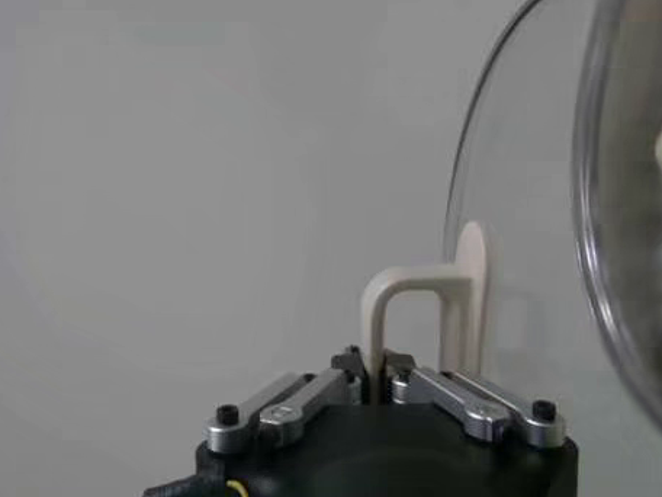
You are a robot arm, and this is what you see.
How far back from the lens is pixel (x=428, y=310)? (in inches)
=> Depth: 22.2 inches.
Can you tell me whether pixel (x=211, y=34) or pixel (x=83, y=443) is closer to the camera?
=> Pixel (x=211, y=34).
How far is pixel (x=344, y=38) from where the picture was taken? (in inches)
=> 20.6 inches.
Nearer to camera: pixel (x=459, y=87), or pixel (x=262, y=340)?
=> Pixel (x=459, y=87), it seems.
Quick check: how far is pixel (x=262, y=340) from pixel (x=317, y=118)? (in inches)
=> Around 10.9 inches.
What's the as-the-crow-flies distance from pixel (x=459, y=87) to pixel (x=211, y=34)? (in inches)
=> My estimate is 11.3 inches.
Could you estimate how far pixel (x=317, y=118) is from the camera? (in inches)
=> About 21.3 inches.
